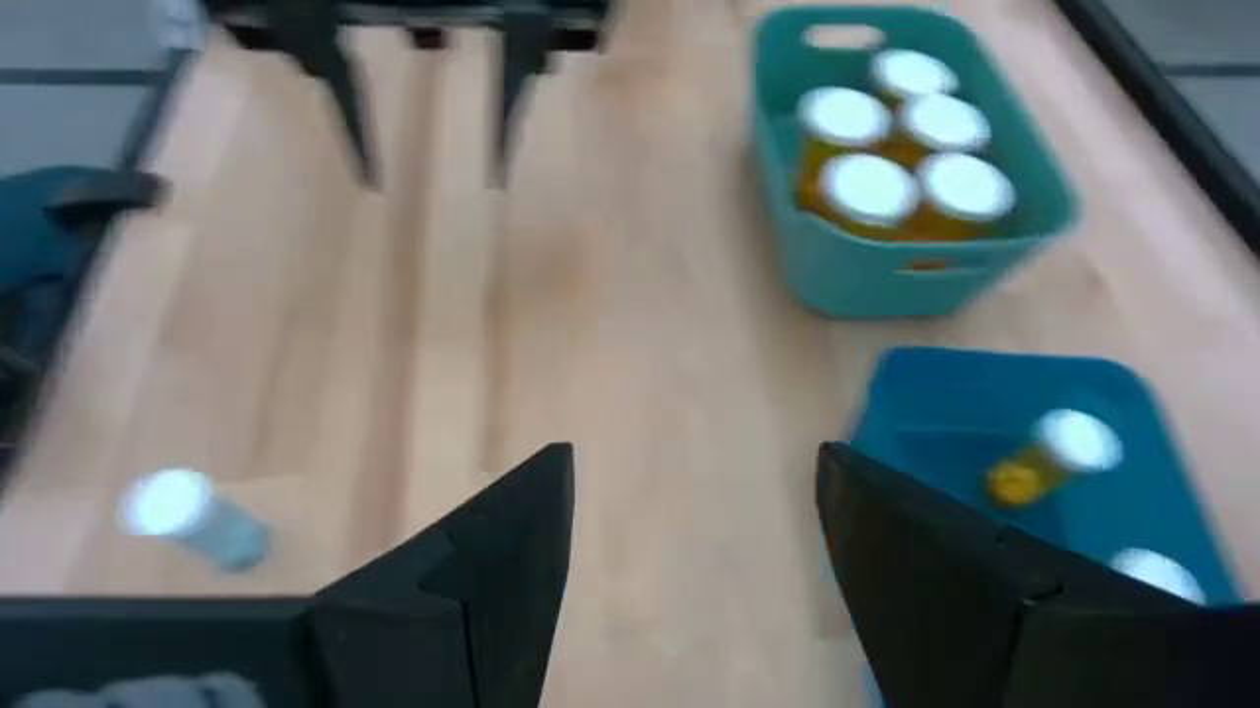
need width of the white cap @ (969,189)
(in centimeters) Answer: 5.1 cm.
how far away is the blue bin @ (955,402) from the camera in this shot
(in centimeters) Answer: 31.3 cm.
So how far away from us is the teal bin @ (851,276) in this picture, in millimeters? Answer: 327 mm.
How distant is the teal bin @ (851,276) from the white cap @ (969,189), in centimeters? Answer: 8.2 cm.
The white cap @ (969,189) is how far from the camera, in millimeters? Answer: 336 mm.
